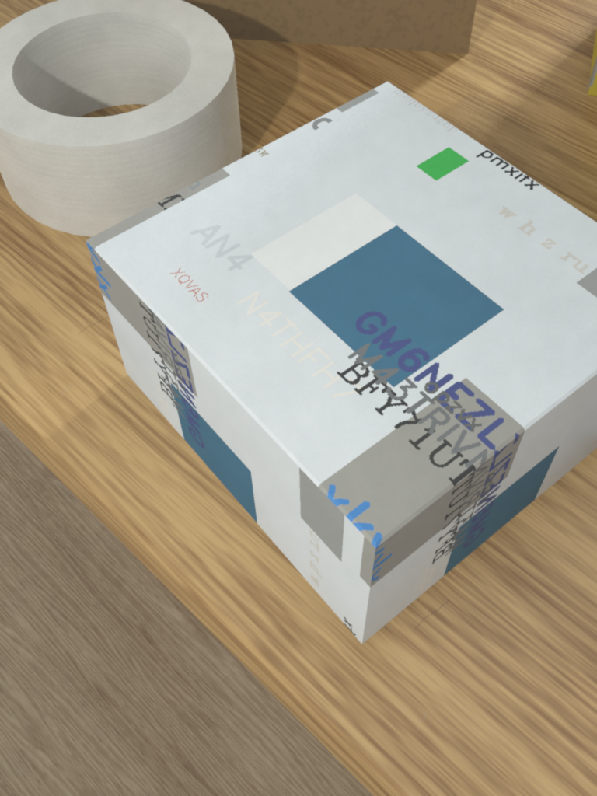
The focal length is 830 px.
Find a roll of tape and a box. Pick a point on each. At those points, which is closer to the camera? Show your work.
Roll of tape: at (104, 72), depth ≈ 39.8 cm
Box: at (366, 342), depth ≈ 23.4 cm
Depths: 23.4 < 39.8
Closer: box
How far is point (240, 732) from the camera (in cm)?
112.7
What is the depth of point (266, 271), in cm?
25.0
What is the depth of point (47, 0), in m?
0.470
